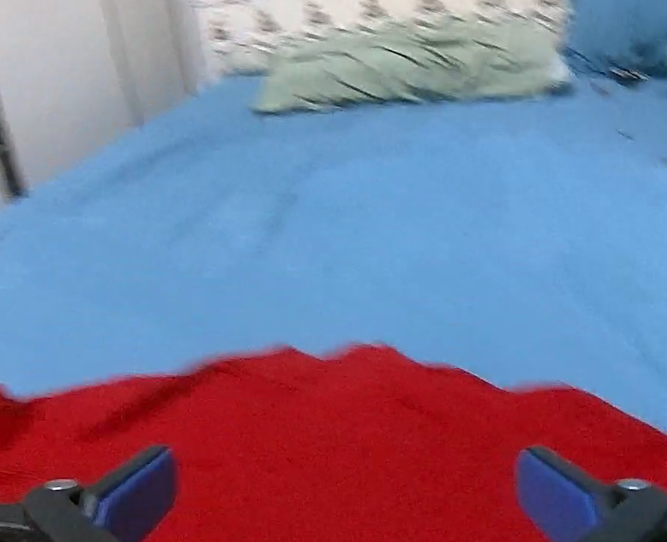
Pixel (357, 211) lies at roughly 0.607 m from the camera.
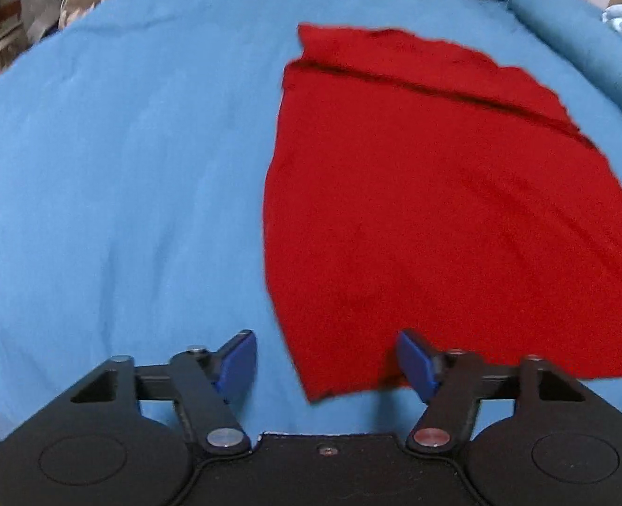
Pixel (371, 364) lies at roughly 0.176 m from the camera.
